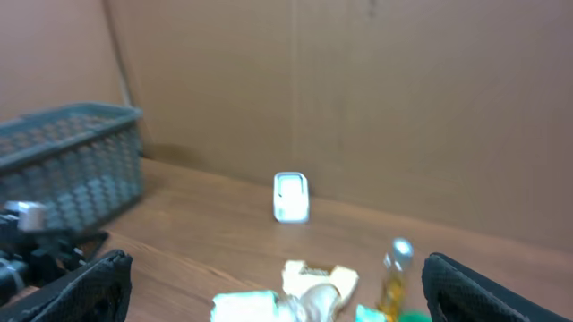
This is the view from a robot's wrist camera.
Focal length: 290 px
Query: With respect to the gripper, is the bottle near 398,258 located on the left or on the right?
Result: right
Query: How far ahead of your fingertips is the bottle near 398,258, counting only the way the gripper faces? In m, please. Just the number.
Result: 0.299
